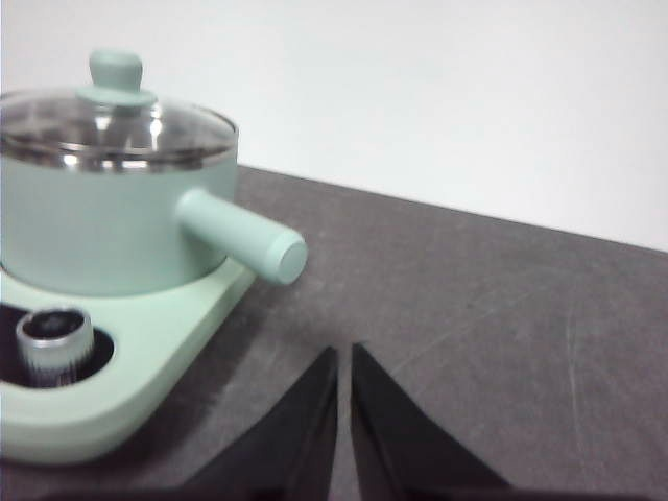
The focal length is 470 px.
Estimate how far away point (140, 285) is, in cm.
29.2
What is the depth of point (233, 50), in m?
0.681
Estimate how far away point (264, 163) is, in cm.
74.2
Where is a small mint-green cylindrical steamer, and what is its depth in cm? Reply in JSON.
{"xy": [119, 174], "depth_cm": 25.8}
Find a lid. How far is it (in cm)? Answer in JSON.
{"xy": [110, 125], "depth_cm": 27.1}
